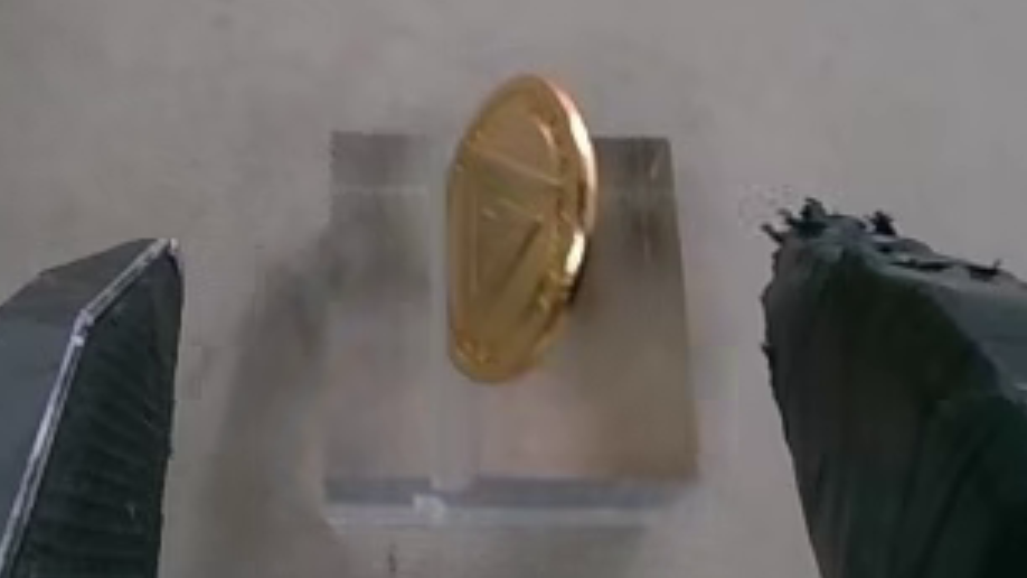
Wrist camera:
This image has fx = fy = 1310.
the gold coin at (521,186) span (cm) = 3
